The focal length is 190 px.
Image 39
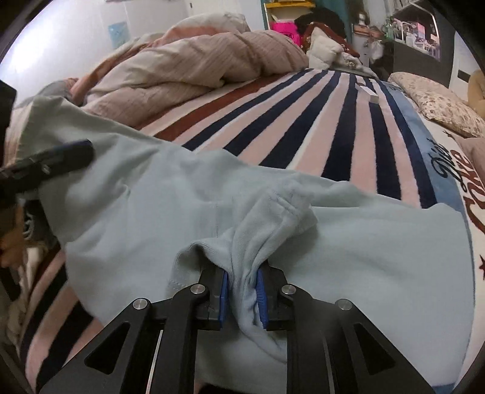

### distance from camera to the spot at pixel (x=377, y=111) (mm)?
Seen from the camera, the spot at pixel (x=377, y=111) lies at a depth of 297mm.

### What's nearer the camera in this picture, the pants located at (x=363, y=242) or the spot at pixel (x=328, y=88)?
Looking at the pants located at (x=363, y=242) and the spot at pixel (x=328, y=88), the camera sits closer to the pants located at (x=363, y=242).

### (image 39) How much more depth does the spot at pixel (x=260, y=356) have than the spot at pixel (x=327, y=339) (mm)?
The camera's distance to the spot at pixel (x=260, y=356) is greater than its distance to the spot at pixel (x=327, y=339) by 35mm.

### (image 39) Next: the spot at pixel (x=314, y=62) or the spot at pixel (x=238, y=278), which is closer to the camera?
Between the spot at pixel (x=314, y=62) and the spot at pixel (x=238, y=278), the one more in the foreground is the spot at pixel (x=238, y=278).

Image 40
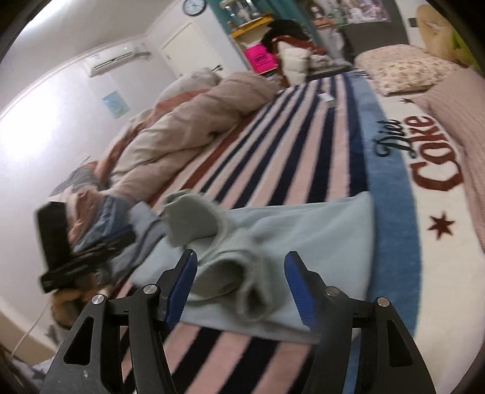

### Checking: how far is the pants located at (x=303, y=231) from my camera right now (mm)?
The pants located at (x=303, y=231) is at a depth of 208mm.

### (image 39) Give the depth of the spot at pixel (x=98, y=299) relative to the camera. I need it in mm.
The camera is separated from the spot at pixel (x=98, y=299) by 118mm.

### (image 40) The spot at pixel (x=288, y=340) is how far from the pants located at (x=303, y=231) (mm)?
The pants located at (x=303, y=231) and the spot at pixel (x=288, y=340) sit about 123mm from each other.

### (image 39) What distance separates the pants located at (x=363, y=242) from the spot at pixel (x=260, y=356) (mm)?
Going straight from the pants located at (x=363, y=242) to the spot at pixel (x=260, y=356) covers 106mm.

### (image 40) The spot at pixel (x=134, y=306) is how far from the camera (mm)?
The distance from the camera to the spot at pixel (x=134, y=306) is 63mm.

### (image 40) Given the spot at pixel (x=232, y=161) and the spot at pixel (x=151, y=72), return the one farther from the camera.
Of the spot at pixel (x=232, y=161) and the spot at pixel (x=151, y=72), the one sitting further away is the spot at pixel (x=151, y=72).

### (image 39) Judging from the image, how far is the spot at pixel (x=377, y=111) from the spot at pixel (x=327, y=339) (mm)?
Straight-line distance, the spot at pixel (x=377, y=111) to the spot at pixel (x=327, y=339): 465mm.

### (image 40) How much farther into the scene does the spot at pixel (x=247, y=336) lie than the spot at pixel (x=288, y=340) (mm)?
Depth-wise, the spot at pixel (x=247, y=336) exceeds the spot at pixel (x=288, y=340) by 22mm.

